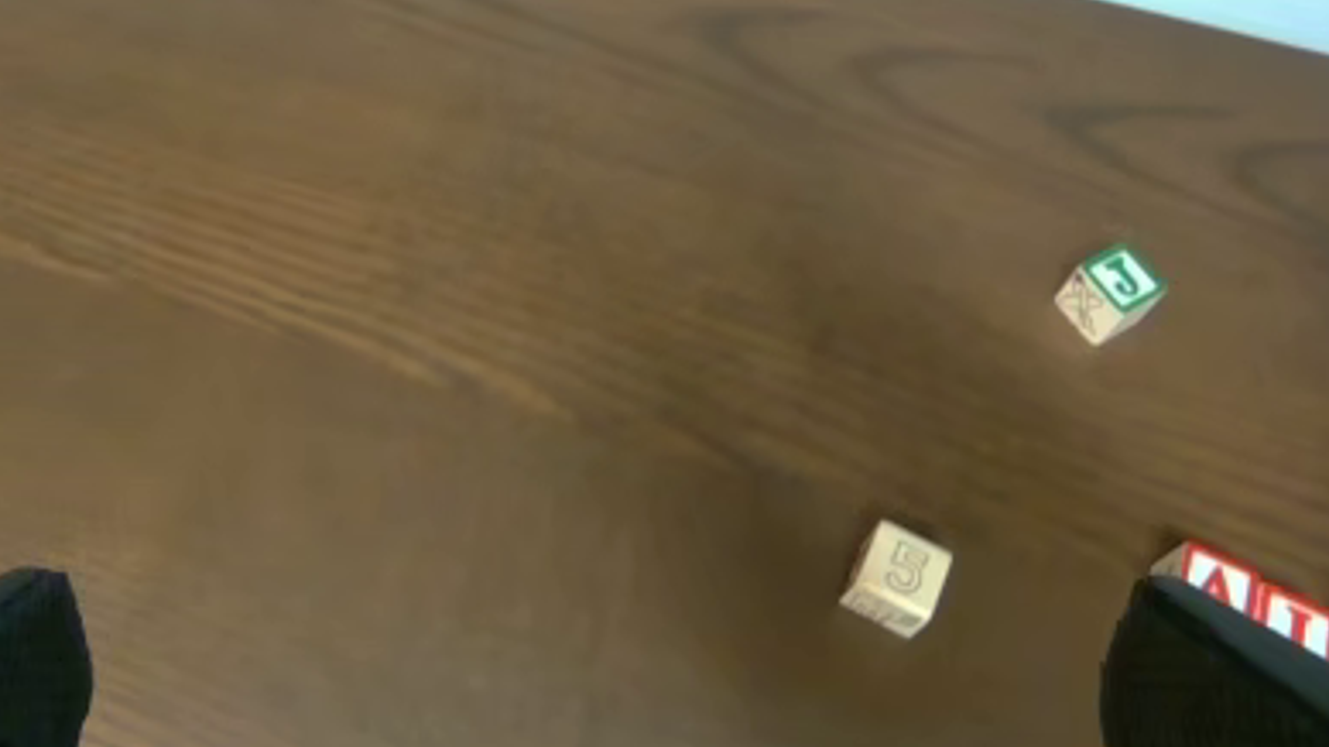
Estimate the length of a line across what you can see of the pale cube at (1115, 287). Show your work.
Physical span ≈ 4.1 cm
Endpoints: (1077, 326), (1143, 261)
Apparent span = √((1143 - 1077)² + (326 - 261)²) = 93 px
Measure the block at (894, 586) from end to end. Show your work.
Physical span ≈ 3.6 cm
Endpoints: (877, 622), (918, 540)
Apparent span = √((918 - 877)² + (622 - 540)²) = 92 px
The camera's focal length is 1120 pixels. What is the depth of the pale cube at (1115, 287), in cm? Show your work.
Depth = focal length · physical span / apparent span = 1120 · 4.1 / 93 = 49.4 cm
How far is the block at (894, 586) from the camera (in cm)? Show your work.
Depth = focal length · physical span / apparent span = 1120 · 3.6 / 92 = 43.8 cm
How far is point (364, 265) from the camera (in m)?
0.53
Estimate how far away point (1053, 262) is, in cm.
54.5
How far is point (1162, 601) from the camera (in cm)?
8.8
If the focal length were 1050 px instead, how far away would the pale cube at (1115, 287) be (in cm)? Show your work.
Depth = focal length · physical span / apparent span = 1050 · 4.1 / 93 = 46.3 cm
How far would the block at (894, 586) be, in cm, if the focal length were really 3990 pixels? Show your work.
Depth = focal length · physical span / apparent span = 3990 · 3.6 / 92 = 156.1 cm
